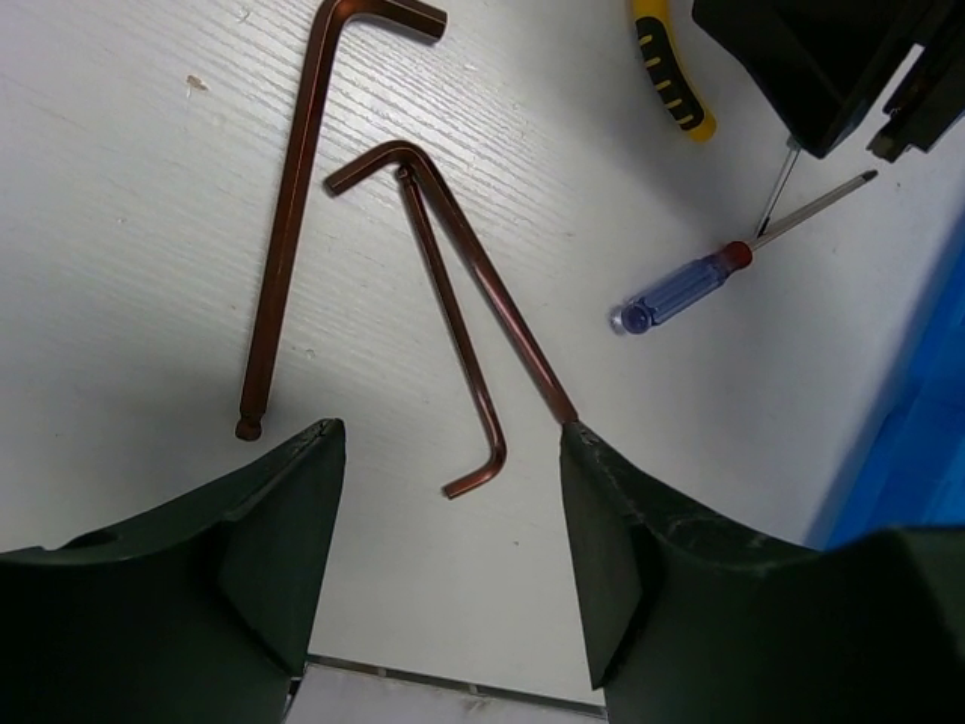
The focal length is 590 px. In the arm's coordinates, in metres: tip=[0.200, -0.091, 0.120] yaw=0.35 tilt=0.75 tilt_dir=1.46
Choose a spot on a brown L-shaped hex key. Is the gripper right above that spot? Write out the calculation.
Brown L-shaped hex key: pixel (273, 312)
Going straight down, the gripper lands at: (362, 352)
Offset right in the image ~ -0.035 m
Offset up in the image ~ 0.019 m
Image right, in the arm's axes = (cos(yaw), sin(yaw)) = (cos(0.35), sin(0.35)) = (0.939, 0.343)
Image up, in the arm's axes = (-sin(yaw), cos(yaw)) = (-0.343, 0.939)
Move = offset right * image right + offset up * image up = -0.035 * (0.939, 0.343) + 0.019 * (-0.343, 0.939) = (-0.039, 0.006) m
Target = tip + move = (0.200, -0.091) + (-0.039, 0.006) = (0.161, -0.085) m
Distance to move = sqrt((-0.039)**2 + 0.006**2) = 0.039 m
Lined up (within 0.02 m)? 0.039 >= 0.02, so no
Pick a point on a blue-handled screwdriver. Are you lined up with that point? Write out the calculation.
Blue-handled screwdriver: pixel (652, 308)
Going straight down, the gripper lands at: (362, 352)
Offset right in the image ~ 0.133 m
Offset up in the image ~ 0.014 m
Image right, in the arm's axes = (cos(yaw), sin(yaw)) = (cos(0.35), sin(0.35)) = (0.939, 0.343)
Image up, in the arm's axes = (-sin(yaw), cos(yaw)) = (-0.343, 0.939)
Move = offset right * image right + offset up * image up = 0.133 * (0.939, 0.343) + 0.014 * (-0.343, 0.939) = (0.120, 0.059) m
Target = tip + move = (0.200, -0.091) + (0.120, 0.059) = (0.320, -0.032) m
Distance to move = sqrt(0.120**2 + 0.059**2) = 0.134 m
Lined up (within 0.02 m)? 0.134 >= 0.02, so no
